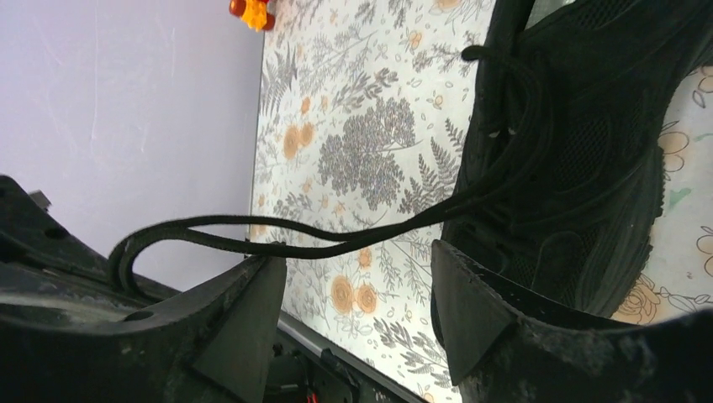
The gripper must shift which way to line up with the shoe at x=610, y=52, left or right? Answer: Right, no doubt.
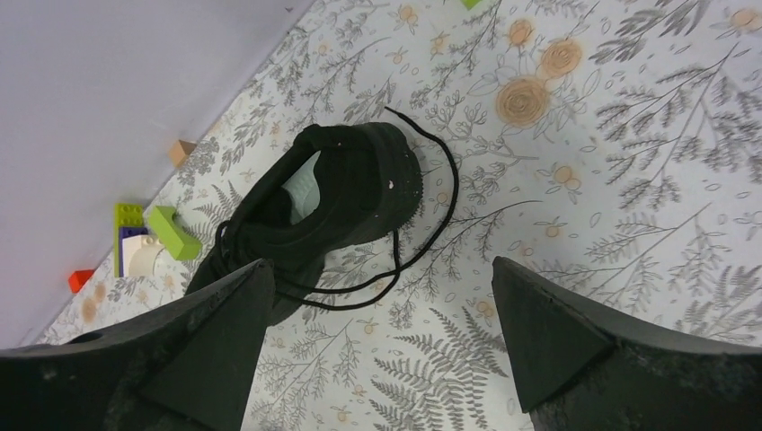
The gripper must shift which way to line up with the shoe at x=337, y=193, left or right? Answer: Left, no doubt.
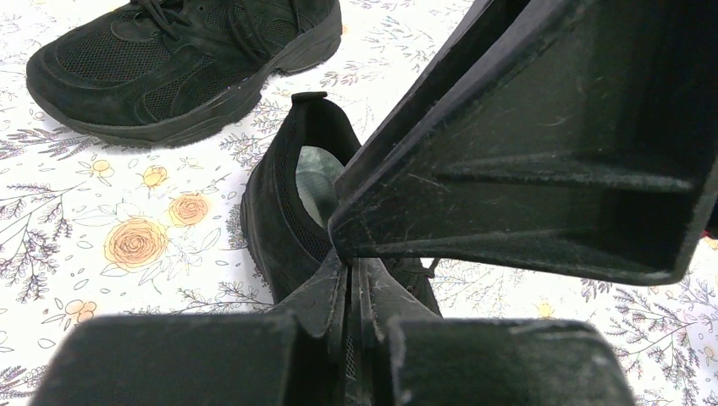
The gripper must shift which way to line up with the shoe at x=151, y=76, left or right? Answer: Left, no doubt.
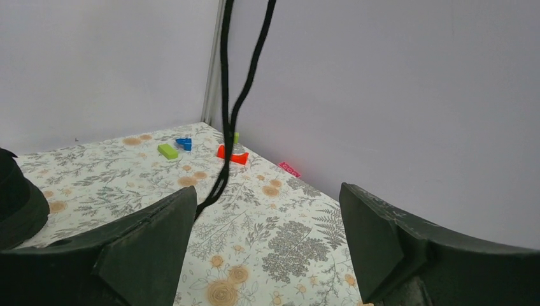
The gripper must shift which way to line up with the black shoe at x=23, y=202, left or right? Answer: Left, no doubt.
